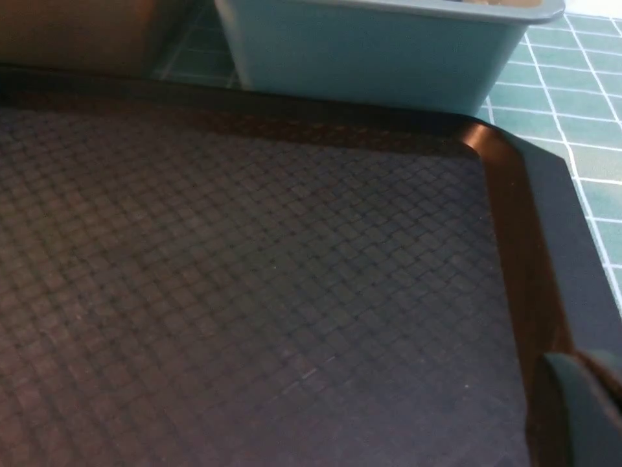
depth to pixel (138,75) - 42 cm
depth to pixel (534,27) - 55 cm
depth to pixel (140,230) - 32 cm
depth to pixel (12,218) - 32 cm
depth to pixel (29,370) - 25 cm
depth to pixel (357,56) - 37 cm
